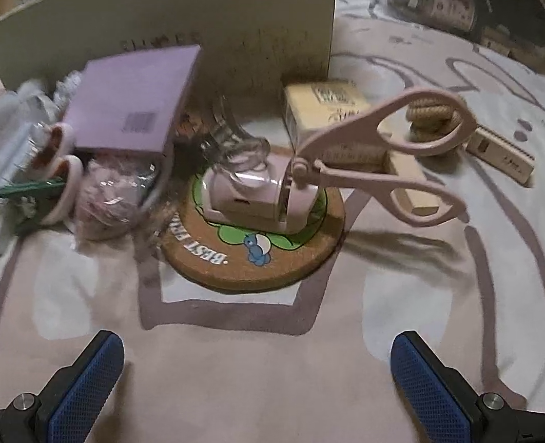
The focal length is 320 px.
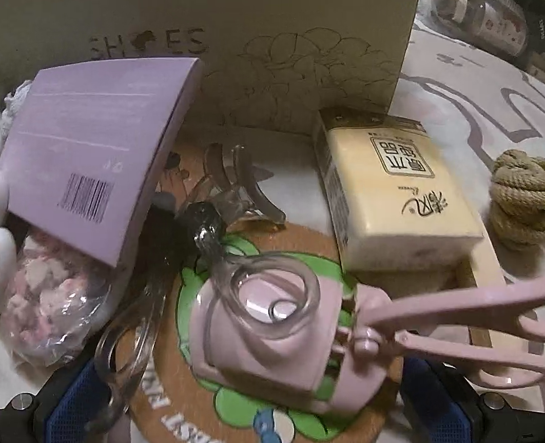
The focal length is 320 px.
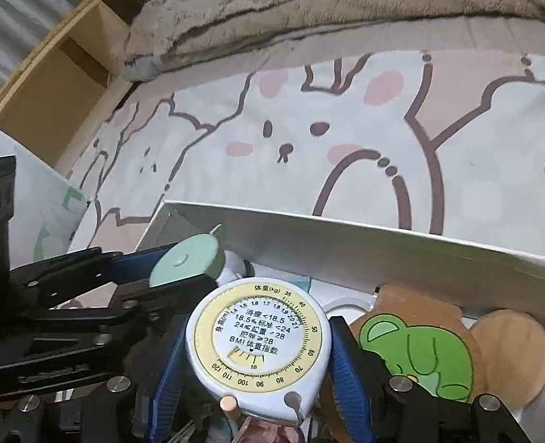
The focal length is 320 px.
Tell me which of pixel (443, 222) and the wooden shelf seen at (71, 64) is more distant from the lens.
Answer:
The wooden shelf seen at (71, 64)
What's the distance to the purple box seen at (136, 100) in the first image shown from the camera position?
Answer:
About 6.0 inches
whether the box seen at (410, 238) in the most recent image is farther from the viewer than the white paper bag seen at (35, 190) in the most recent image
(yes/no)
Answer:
No
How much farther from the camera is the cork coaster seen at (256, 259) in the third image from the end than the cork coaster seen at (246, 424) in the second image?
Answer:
2.4 inches
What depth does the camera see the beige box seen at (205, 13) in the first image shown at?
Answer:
About 6.9 inches
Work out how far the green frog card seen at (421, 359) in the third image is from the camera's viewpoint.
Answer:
About 5.9 inches
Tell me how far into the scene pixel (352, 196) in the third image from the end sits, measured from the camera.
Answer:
About 6.6 inches
